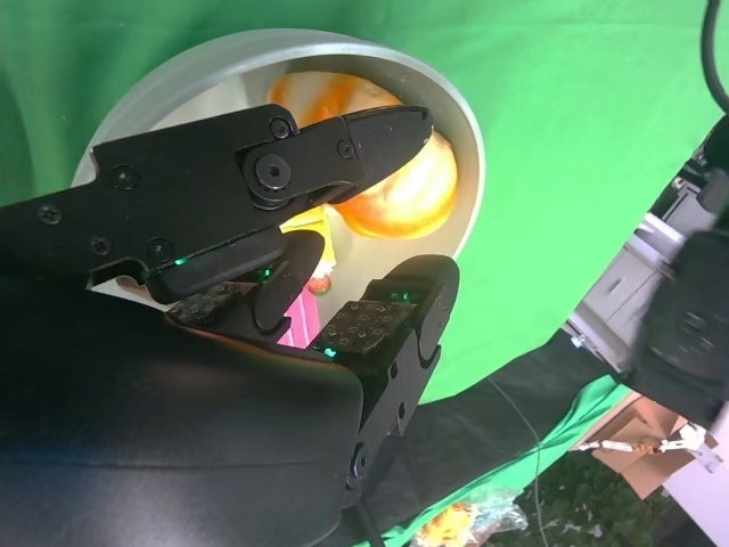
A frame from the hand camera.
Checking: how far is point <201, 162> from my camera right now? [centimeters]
7.5
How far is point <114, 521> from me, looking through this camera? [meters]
0.051
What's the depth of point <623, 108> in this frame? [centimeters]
42.8
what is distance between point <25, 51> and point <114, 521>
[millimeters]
199
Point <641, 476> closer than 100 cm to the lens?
no
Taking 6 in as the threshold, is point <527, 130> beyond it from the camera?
yes
